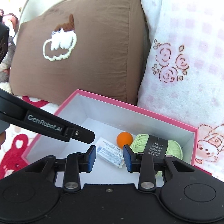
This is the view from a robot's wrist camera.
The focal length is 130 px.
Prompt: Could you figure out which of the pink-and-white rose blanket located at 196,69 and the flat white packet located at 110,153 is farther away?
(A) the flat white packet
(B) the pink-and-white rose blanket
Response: (A) the flat white packet

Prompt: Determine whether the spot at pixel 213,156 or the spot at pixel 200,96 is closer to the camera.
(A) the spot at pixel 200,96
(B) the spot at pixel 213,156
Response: (A) the spot at pixel 200,96

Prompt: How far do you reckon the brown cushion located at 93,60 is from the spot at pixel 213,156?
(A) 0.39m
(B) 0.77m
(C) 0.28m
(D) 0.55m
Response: (A) 0.39m

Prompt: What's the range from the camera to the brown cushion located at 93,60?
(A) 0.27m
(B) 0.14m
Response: (A) 0.27m

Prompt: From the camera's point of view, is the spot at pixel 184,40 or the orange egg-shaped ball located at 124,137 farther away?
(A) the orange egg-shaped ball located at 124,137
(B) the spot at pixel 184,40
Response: (A) the orange egg-shaped ball located at 124,137

